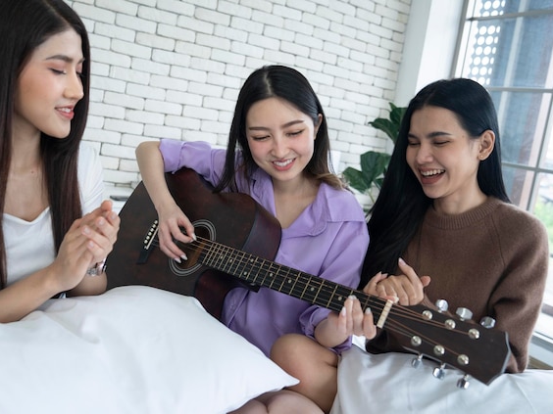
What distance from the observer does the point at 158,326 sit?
1113 millimetres

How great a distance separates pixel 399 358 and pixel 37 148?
3.30 ft

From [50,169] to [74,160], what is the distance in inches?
2.4

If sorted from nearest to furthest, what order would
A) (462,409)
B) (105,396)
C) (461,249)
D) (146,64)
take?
1. (105,396)
2. (462,409)
3. (461,249)
4. (146,64)

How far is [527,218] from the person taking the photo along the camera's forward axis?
4.92 feet

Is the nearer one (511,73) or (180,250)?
(180,250)

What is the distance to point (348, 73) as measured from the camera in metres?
4.11

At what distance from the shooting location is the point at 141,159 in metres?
2.01

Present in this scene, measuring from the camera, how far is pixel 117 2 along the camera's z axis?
123 inches

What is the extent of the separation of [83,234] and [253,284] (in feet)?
1.76

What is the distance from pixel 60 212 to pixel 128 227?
0.60 m

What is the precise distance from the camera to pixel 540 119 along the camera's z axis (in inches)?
142

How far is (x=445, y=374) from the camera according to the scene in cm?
120

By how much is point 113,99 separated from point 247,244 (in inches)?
78.8

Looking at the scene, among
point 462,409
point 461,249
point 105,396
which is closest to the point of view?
point 105,396

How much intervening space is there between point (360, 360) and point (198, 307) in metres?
0.40

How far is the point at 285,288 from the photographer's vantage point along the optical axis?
4.59 feet

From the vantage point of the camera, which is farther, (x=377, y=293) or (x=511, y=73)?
(x=511, y=73)

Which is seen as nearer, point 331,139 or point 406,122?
point 406,122

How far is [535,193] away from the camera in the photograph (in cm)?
362

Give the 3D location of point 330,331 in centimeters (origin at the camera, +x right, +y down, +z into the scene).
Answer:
(13, 31, 140)

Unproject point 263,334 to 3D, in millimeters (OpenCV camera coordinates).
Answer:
(-39, 371, 1643)

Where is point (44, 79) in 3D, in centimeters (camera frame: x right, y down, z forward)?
(-50, -27, 121)
